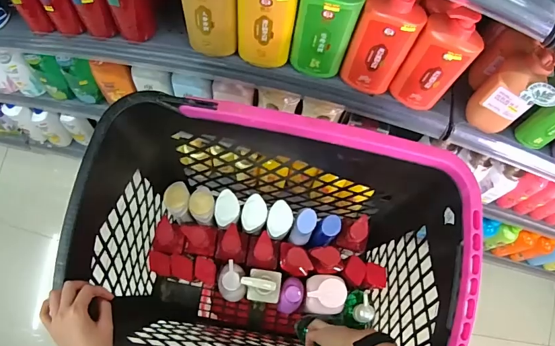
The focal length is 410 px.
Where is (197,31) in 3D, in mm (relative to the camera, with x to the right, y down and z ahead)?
(-129, -234, 640)

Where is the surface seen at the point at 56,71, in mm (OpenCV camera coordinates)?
(-540, -268, 897)

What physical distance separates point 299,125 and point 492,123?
37.2 centimetres

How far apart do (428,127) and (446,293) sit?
1.056 feet

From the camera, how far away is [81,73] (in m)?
0.894

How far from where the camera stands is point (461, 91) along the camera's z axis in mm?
729

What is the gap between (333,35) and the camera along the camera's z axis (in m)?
0.594

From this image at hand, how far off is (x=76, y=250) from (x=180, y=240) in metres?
0.242

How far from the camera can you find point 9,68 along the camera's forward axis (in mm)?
885

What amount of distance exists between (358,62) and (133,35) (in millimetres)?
400

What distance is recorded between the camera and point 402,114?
744 millimetres

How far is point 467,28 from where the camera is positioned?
0.505m

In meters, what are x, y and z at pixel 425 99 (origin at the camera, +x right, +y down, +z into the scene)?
(0.250, -0.131, 0.665)

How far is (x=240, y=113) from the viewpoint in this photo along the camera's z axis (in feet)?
1.844

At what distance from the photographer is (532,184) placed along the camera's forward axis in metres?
0.865

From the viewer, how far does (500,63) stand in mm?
609
